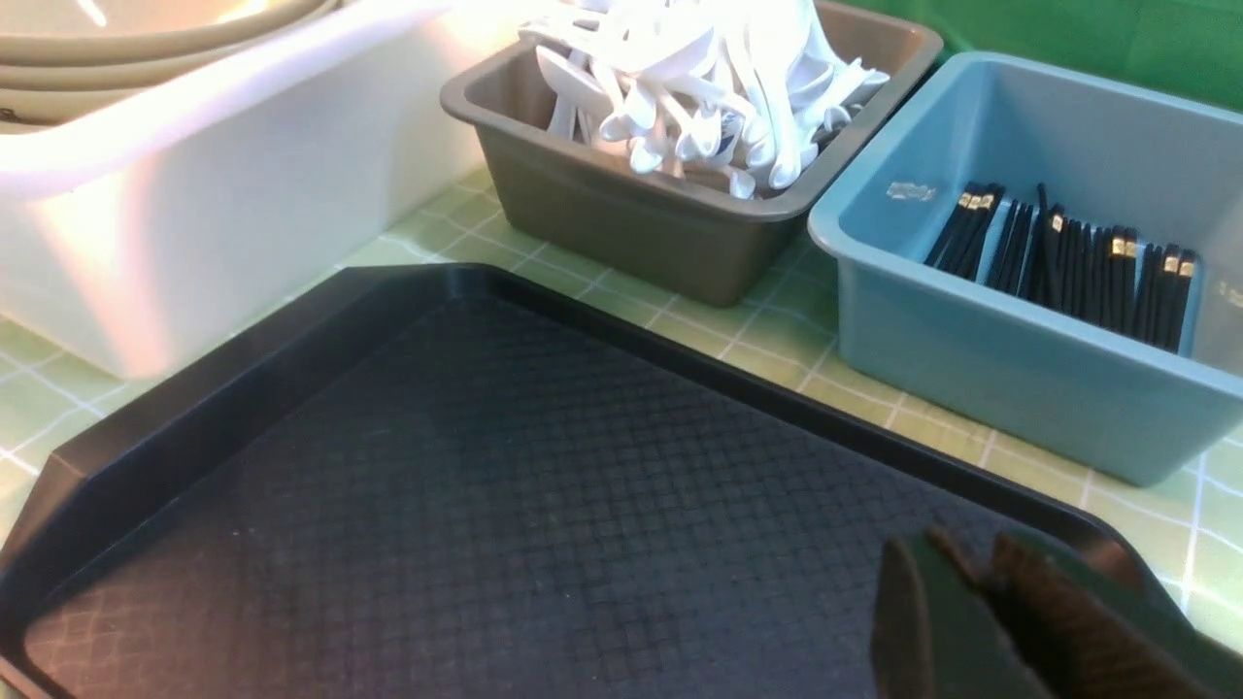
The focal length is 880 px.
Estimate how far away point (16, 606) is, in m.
0.316
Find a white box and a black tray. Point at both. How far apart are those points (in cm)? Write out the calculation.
White box: pixel (187, 202), depth ≈ 36.6 cm
Black tray: pixel (454, 496), depth ≈ 36.7 cm
Difference across the image ≈ 16.4 cm
Depth difference = 36.7 − 36.6 = 0.1 cm
Total distance = √(difference across the image² + depth difference²) = √(16.4² + 0.1²) = 16.4 cm
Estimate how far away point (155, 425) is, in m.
0.357
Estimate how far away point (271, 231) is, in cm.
41.9
